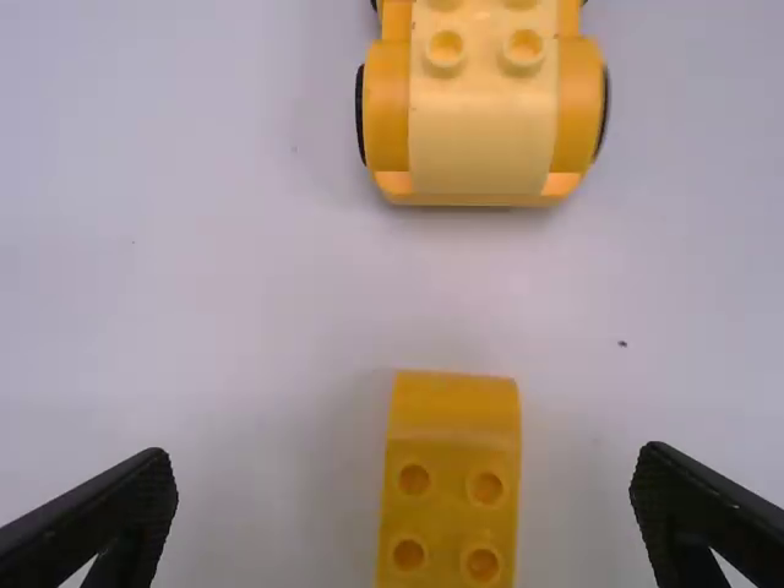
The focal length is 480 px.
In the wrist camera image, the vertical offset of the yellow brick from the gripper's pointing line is 0.011 m down.
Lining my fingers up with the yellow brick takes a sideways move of 0.011 m to the right.
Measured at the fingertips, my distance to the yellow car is 0.074 m.
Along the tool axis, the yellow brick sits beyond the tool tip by 0.007 m.
